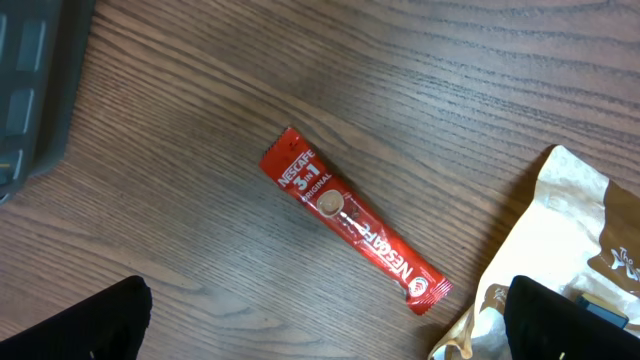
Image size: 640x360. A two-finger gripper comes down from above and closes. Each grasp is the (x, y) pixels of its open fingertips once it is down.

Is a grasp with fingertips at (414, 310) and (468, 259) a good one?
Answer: No

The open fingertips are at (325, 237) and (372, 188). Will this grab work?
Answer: Yes

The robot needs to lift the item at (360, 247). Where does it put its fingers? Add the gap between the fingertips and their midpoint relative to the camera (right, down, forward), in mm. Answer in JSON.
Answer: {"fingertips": [[335, 248], [386, 199]], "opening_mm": 50, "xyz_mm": [27, 30, 222]}

